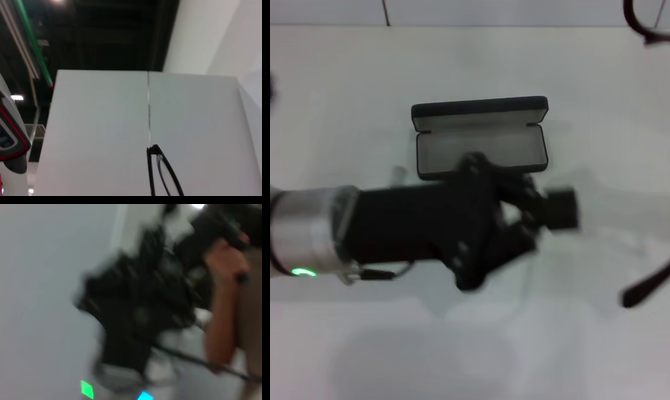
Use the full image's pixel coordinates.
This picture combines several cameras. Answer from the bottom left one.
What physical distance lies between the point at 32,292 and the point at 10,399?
0.579 ft

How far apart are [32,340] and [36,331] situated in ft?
0.049

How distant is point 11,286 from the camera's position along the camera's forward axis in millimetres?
729

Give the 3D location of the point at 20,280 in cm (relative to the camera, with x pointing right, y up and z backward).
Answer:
(-18.8, 3.7, -73.4)

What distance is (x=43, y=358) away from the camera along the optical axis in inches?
27.65

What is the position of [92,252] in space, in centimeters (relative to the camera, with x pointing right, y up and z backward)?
(-7.0, 8.9, -76.7)

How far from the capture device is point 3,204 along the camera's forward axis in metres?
0.770

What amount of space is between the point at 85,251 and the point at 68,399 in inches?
10.10

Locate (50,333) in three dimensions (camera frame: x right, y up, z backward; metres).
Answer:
(-0.133, -0.052, -0.715)

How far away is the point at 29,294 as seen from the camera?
2.392 feet

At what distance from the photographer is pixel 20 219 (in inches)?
30.15

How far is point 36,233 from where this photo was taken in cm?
76.2

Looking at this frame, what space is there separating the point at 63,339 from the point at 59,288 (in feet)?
0.292

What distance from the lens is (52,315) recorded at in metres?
0.724

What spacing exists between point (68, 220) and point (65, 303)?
15.9cm

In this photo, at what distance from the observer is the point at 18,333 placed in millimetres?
708

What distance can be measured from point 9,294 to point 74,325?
12.1 cm

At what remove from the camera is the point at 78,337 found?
72.0 centimetres
